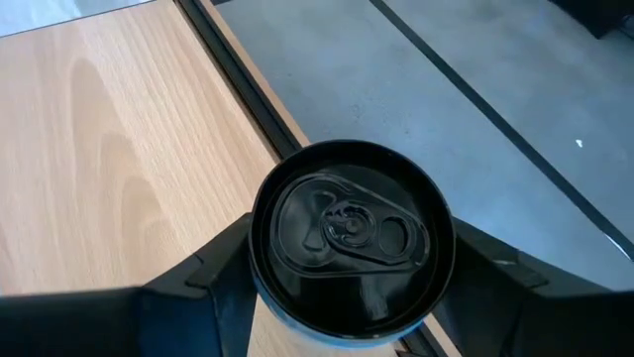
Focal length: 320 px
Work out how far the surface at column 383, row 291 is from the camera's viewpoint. Depth: 85 millimeters.
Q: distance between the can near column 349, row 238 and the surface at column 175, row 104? I get 244 millimeters.
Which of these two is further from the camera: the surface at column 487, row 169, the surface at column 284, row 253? Probably the surface at column 487, row 169.
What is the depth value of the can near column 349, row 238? Estimated at 89 millimeters.
